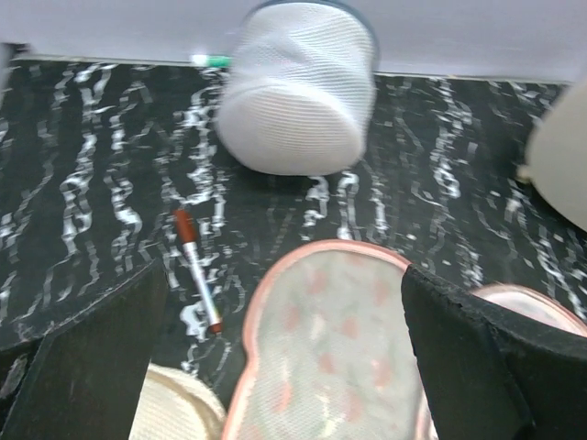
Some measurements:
Compute the depth of the marker pen at (198, 268) in camera coordinates.
A: 4.9 cm B: 41.2 cm C: 10.0 cm D: 20.3 cm
=> B
Who's farther from the camera here, the spot at pixel (577, 91) or the spot at pixel (38, 176)?
A: the spot at pixel (38, 176) B: the spot at pixel (577, 91)
=> A
What's the depth of the spot at pixel (562, 159) in this frame?
A: 67.1 cm B: 43.3 cm
=> B
Give an estimate of the distance between the spot at pixel (38, 176) and the marker pen at (198, 268).
A: 15.2 cm B: 22.0 cm
=> B
How far would I have to move to get from the spot at pixel (134, 182) to the spot at pixel (312, 126) in a straight line?
A: 12.0 cm B: 42.1 cm C: 22.4 cm D: 78.9 cm
=> C
Compare the spot at pixel (312, 126) with the spot at pixel (134, 182): which one is closer to the camera?
A: the spot at pixel (134, 182) B: the spot at pixel (312, 126)
=> B
